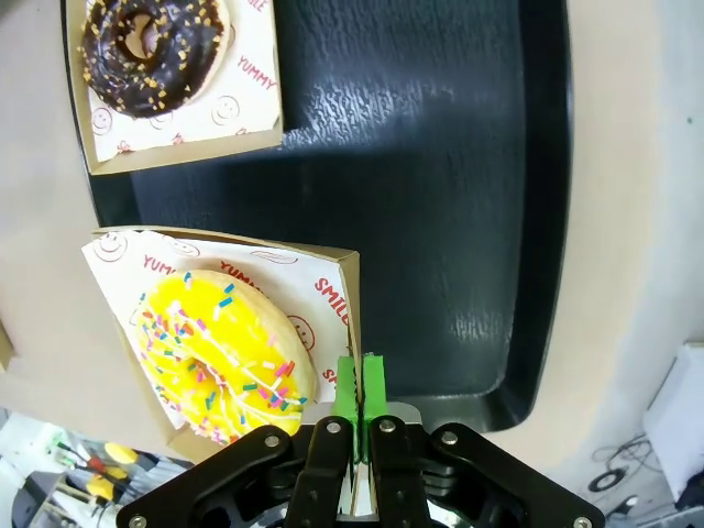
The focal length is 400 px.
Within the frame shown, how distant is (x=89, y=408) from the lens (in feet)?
1.254

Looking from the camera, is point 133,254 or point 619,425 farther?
point 619,425

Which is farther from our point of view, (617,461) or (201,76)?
(617,461)

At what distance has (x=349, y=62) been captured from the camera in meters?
0.192

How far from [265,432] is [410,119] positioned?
172 millimetres

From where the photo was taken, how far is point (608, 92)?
0.182m

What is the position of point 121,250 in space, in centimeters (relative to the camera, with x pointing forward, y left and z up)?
(15.5, 10.2, 1.0)

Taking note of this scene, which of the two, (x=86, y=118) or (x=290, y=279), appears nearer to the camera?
(x=290, y=279)

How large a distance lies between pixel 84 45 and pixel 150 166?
0.290ft

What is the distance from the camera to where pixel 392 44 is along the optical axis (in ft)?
0.609

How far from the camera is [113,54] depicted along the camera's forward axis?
6.53 inches

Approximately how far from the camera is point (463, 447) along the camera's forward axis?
0.310ft

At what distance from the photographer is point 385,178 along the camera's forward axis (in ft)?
0.723

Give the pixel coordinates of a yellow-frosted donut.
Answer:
(219, 353)

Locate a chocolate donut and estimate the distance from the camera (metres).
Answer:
(149, 39), 0.170 metres

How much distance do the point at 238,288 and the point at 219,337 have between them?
0.020m

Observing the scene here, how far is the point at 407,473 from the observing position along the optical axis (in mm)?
83

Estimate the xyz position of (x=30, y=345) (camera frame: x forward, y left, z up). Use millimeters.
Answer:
(350, 375, -84)

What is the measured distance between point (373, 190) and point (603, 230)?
5.98 inches
